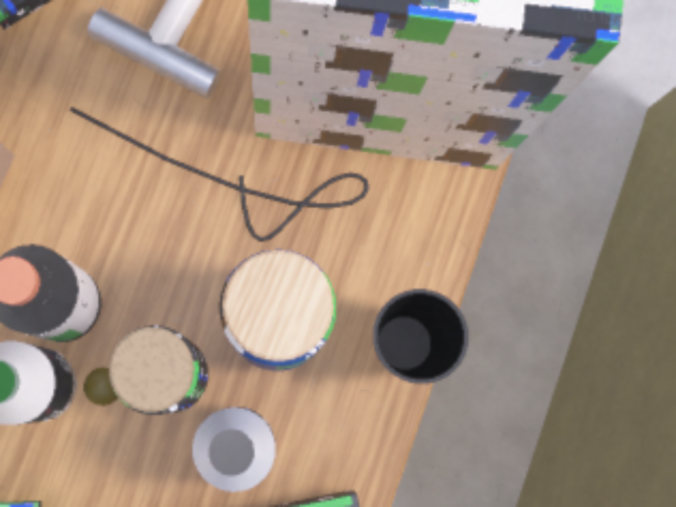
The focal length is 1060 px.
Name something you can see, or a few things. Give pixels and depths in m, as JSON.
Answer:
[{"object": "bottle", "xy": [234, 448], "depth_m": 0.682}]

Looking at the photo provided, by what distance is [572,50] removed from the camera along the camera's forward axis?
0.579 m

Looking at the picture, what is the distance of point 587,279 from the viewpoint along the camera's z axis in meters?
1.593

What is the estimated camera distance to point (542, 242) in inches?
62.84

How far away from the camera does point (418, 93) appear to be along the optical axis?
26.96 inches

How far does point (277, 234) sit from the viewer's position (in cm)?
83.9

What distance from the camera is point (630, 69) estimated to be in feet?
5.383

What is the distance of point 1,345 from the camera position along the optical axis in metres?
0.713
